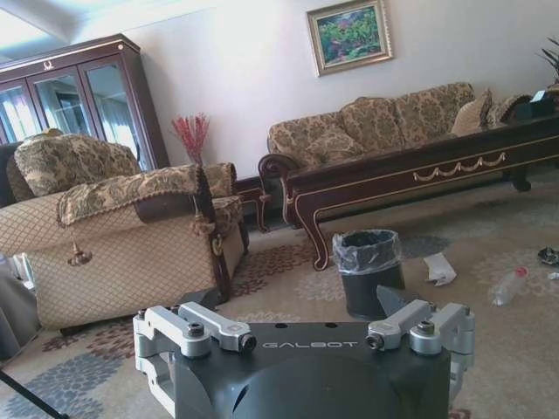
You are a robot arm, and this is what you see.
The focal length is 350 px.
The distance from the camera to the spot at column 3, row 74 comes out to 3.17 meters.
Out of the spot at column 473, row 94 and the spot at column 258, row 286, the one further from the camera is the spot at column 473, row 94.
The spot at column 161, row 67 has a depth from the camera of 3.56 meters.
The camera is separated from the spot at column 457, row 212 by 2.23 meters.
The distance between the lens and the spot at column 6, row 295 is 1.62 meters.
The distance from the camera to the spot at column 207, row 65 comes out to 3.55 meters.
